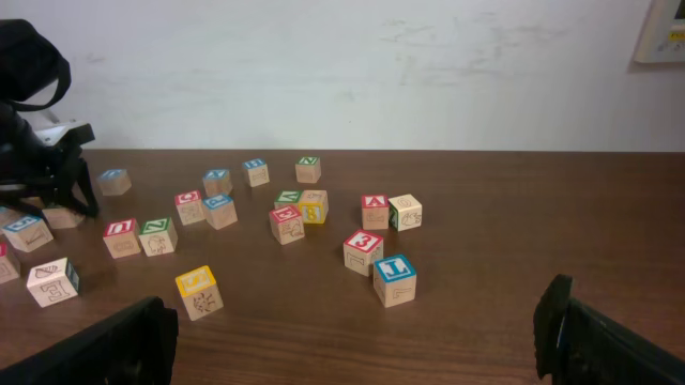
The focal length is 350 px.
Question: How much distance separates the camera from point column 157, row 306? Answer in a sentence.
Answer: Point column 157, row 306 appears at a camera distance of 3.3 inches.

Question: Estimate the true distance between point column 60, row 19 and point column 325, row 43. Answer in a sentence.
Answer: The direct distance between point column 60, row 19 and point column 325, row 43 works out to 17.9 inches.

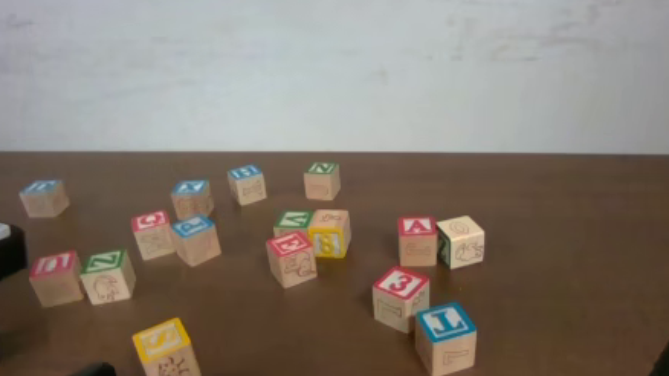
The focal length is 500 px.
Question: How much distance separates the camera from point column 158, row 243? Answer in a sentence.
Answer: Point column 158, row 243 appears at a camera distance of 17.9 inches.

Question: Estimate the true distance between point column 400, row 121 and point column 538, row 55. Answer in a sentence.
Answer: The direct distance between point column 400, row 121 and point column 538, row 55 works out to 6.8 inches.

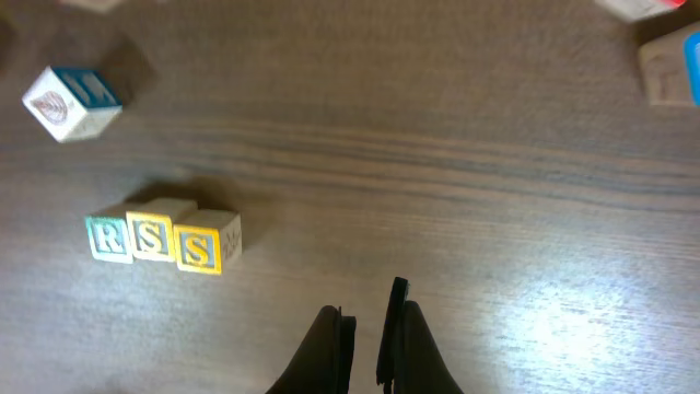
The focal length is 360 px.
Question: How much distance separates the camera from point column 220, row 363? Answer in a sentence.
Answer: Point column 220, row 363 appears at a camera distance of 11.0 inches.

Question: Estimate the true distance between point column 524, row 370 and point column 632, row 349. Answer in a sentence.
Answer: The direct distance between point column 524, row 370 and point column 632, row 349 works out to 2.6 inches.

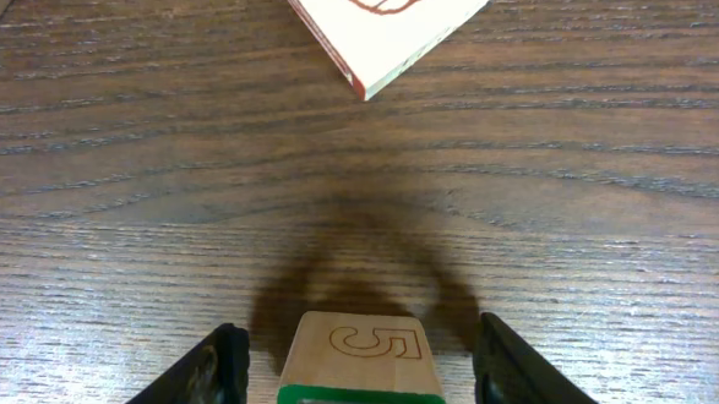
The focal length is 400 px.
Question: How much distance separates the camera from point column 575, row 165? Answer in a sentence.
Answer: Point column 575, row 165 appears at a camera distance of 3.7 inches.

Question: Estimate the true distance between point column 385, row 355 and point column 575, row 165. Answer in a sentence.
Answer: The direct distance between point column 385, row 355 and point column 575, row 165 works out to 2.4 inches.

